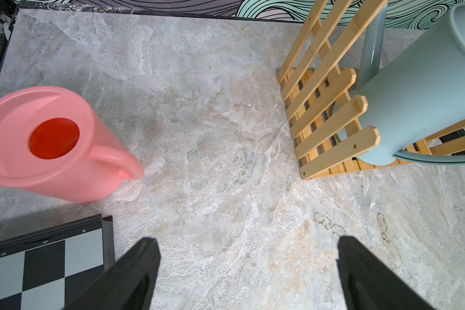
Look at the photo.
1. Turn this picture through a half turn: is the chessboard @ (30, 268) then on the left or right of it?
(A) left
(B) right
B
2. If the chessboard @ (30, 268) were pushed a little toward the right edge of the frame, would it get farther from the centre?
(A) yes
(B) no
B
